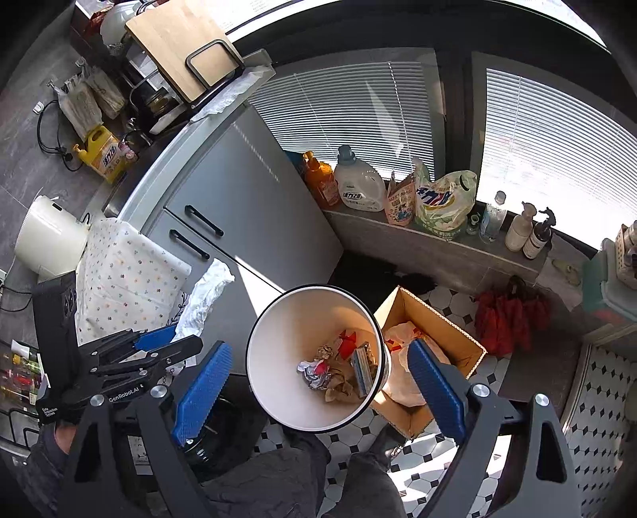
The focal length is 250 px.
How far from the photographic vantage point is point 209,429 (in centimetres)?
68.4

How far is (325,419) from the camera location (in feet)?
1.174

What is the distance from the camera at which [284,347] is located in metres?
0.488

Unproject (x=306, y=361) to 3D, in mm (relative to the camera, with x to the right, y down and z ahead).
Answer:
(-28, 205, 545)

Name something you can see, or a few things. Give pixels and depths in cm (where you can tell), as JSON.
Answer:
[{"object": "cardboard box", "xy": [438, 339]}, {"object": "grey cabinet", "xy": [247, 207], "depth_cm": 60.3}, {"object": "floral cloth", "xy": [127, 279], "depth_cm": 36.2}]

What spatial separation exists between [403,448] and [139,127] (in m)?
1.514

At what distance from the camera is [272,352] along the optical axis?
0.458m

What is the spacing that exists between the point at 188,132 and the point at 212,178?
0.126 metres

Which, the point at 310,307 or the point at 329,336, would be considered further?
the point at 329,336

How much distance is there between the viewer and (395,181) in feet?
2.235

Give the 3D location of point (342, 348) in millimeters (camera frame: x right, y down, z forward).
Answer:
(59, 181, 565)

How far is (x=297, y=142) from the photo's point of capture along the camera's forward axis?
78.9cm

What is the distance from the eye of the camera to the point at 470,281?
2.671ft

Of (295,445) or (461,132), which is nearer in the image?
(461,132)

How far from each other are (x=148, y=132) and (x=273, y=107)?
17.13 inches

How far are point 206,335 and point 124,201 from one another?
539mm

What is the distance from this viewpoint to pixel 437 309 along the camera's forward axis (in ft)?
3.158

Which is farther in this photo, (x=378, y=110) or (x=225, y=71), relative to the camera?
(x=378, y=110)
